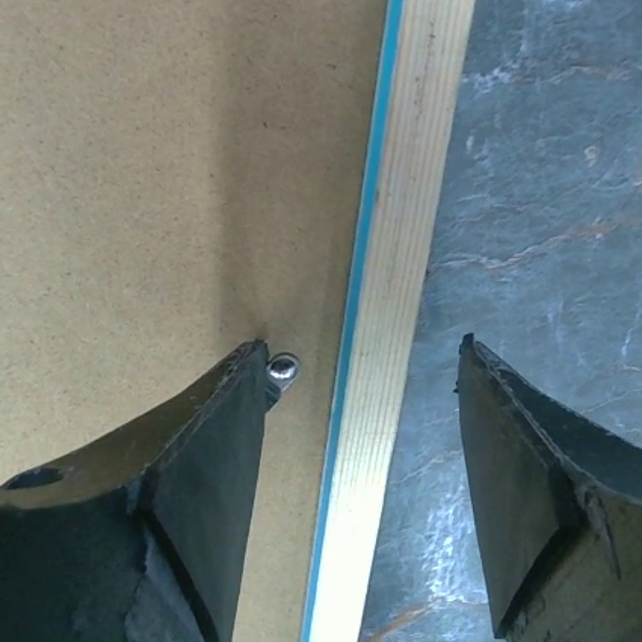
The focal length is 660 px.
Input: In the direction the gripper is pointing, how far off is the wood strip located at (422, 56)?
Output: 4.3 centimetres
Input: Quick one: fingertip distance to the hardboard located at (53, 98)?
Output: 8.3 centimetres
Input: Compute the lateral displacement of the wood strip located at (422, 56) from the center of the fingertips.
Output: 1.3 centimetres to the right
